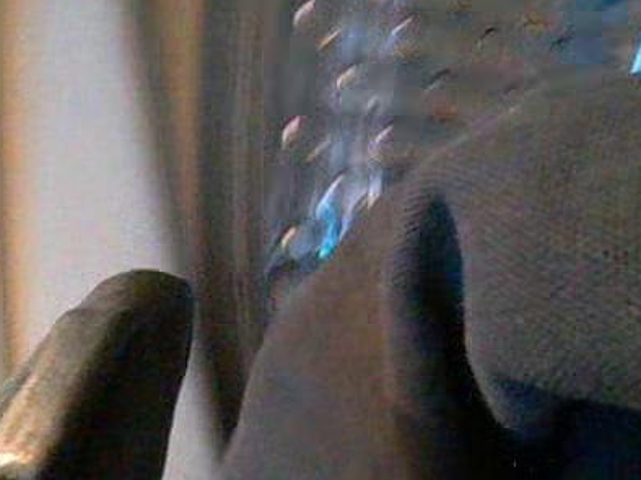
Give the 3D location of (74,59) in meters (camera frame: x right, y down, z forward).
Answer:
(-0.077, -0.056, 0.210)

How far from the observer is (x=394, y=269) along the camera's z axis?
8.9cm

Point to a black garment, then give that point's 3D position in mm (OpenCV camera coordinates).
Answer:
(560, 282), at (23, 4, 63)

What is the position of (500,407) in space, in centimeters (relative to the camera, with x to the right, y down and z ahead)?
(2.2, 2.0, 7.9)

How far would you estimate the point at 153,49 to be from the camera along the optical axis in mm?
234

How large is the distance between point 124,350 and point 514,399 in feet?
0.145

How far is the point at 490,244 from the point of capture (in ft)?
0.237

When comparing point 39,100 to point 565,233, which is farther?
point 39,100

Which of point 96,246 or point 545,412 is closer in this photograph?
point 545,412

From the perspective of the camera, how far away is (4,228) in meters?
0.205

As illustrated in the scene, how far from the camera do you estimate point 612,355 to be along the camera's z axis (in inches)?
2.35

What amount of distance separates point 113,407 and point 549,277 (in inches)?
1.82

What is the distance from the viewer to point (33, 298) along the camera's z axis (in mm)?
214

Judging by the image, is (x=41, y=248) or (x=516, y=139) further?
(x=41, y=248)

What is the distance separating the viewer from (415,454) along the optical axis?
9.6 cm

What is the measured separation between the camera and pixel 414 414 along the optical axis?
0.309 feet
